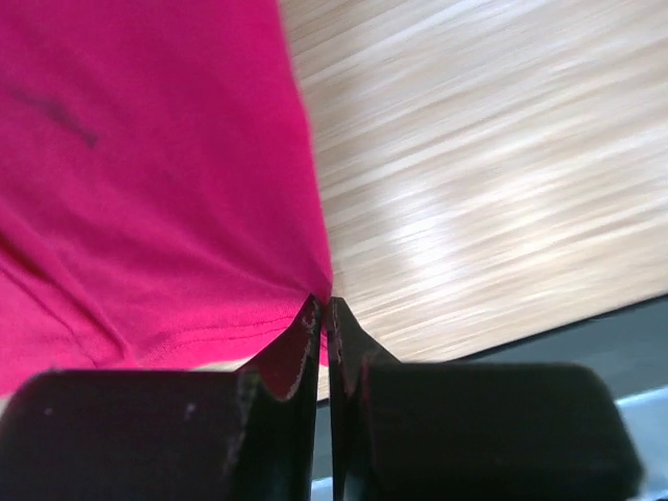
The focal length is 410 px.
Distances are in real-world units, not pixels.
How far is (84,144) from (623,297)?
0.227 meters

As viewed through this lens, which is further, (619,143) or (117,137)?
(619,143)

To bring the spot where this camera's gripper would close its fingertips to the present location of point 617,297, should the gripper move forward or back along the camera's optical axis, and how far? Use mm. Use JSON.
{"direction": "forward", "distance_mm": 44}

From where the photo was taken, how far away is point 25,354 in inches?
6.49

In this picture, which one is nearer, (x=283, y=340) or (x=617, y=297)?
(x=283, y=340)

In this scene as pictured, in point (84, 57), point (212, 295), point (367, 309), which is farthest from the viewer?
point (367, 309)

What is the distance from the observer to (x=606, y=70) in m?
0.111

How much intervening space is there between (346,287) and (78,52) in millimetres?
111

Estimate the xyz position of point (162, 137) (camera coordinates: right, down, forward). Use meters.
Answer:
(-0.046, -0.030, 0.107)

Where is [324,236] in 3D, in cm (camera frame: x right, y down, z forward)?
(-0.4, -0.5, 13.8)

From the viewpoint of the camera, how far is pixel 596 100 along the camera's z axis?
11.7cm

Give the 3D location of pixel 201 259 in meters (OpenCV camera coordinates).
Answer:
(-0.045, 0.002, 0.138)

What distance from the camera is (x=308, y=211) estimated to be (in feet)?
0.420

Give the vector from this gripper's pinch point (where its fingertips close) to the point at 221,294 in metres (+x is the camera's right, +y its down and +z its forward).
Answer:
(-0.038, -0.003, 0.001)

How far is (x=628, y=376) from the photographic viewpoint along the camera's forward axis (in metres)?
0.250

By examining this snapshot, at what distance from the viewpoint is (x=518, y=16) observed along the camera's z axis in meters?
0.098

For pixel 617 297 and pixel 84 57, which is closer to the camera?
pixel 84 57

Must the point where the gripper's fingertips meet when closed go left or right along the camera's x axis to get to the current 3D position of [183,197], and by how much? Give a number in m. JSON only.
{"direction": "left", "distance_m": 0.042}

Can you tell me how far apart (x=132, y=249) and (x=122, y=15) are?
2.78 inches

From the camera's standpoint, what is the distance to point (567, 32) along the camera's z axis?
0.102 meters

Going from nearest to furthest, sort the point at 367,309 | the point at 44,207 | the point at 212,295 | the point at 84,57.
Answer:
the point at 84,57 → the point at 44,207 → the point at 212,295 → the point at 367,309

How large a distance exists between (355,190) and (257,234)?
3.4cm

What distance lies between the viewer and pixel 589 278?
7.05 inches

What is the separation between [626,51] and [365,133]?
2.84 inches

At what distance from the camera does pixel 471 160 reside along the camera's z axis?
127 millimetres

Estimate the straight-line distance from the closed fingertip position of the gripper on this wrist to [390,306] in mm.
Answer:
38
